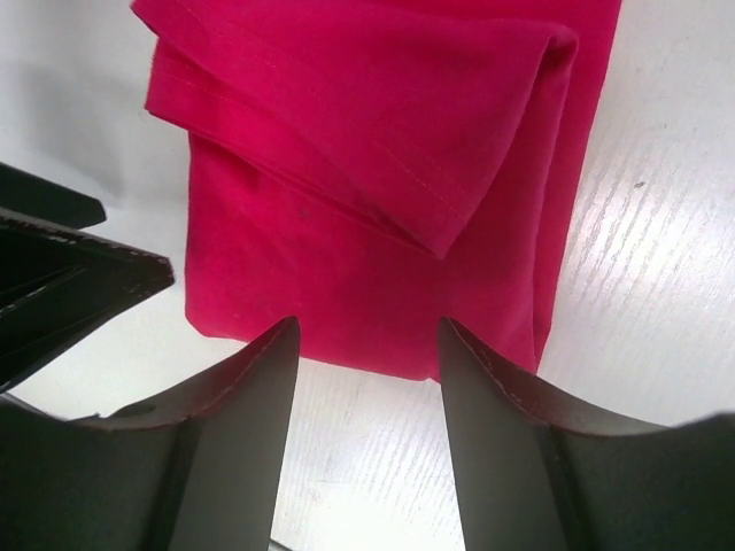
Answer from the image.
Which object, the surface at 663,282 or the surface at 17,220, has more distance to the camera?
The surface at 663,282
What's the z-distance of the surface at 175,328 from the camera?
269 millimeters
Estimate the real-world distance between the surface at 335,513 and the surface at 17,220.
225 millimeters
